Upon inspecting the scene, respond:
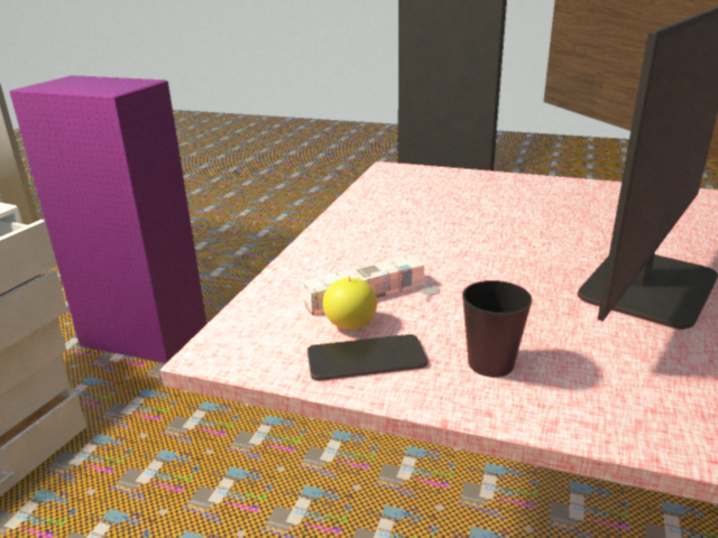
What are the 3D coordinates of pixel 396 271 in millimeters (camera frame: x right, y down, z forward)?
(59, 5, 973)

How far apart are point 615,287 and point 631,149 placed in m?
0.183

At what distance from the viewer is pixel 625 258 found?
30.19 inches

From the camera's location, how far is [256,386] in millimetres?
786

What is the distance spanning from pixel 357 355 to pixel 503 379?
0.192 meters

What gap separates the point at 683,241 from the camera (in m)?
1.138

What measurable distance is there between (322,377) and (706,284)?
0.634 meters

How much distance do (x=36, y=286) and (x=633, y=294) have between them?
4.785ft

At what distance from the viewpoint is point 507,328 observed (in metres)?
0.744

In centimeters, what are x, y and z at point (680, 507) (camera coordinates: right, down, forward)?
(86.7, 64.4, 165.7)

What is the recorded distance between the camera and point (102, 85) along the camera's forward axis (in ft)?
6.611

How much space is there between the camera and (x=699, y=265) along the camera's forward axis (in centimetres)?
103.1

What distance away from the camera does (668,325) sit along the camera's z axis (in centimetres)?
88.1

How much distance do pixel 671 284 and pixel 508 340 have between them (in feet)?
1.269

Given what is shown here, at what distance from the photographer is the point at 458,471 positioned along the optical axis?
1.795 meters

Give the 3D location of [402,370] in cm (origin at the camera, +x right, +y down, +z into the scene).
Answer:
(5.6, 13.2, 80.4)

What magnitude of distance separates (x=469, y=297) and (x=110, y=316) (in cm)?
183.1

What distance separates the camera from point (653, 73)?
0.639 m
